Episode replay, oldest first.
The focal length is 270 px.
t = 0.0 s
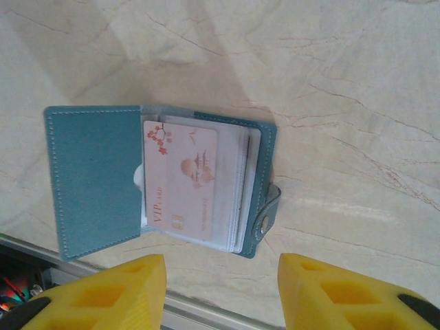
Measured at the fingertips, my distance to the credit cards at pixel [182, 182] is 107 mm.
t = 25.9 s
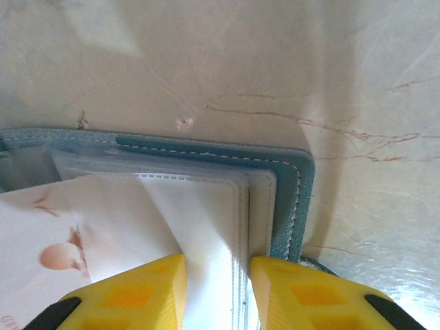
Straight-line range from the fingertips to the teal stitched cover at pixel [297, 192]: 40 mm.
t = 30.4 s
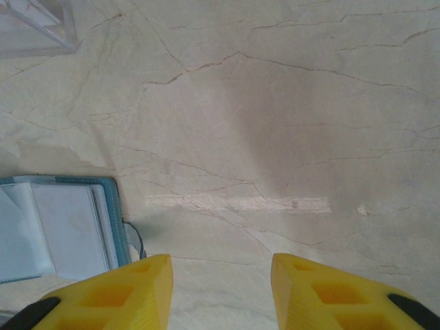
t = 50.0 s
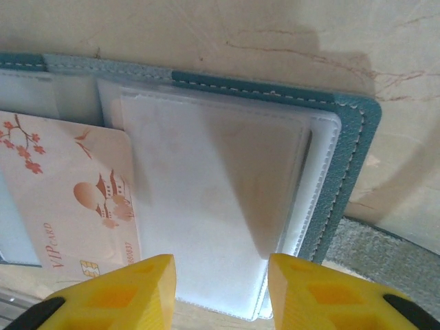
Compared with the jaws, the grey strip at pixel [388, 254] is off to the right.
